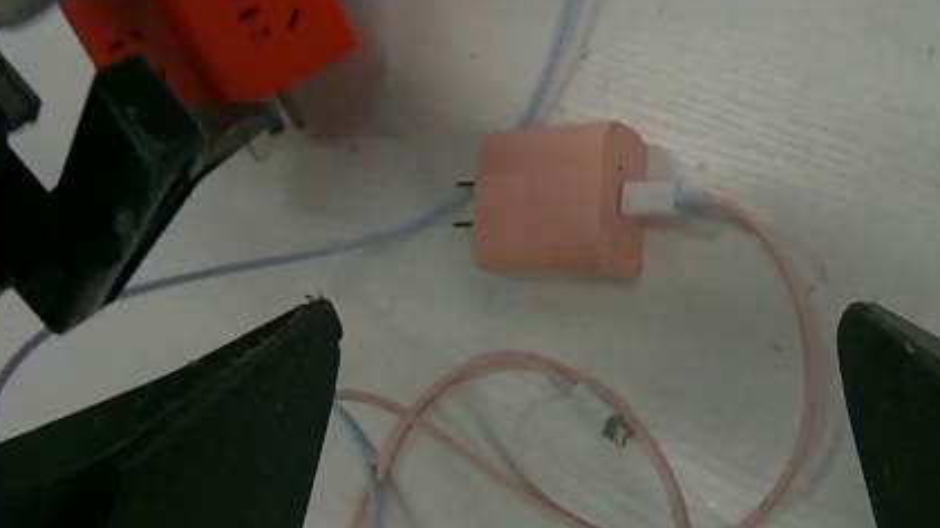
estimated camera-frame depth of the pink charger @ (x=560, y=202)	23.9 cm
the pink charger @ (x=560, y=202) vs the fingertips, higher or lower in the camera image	higher
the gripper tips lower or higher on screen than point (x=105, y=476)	higher
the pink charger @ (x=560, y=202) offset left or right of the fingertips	0.8 cm left
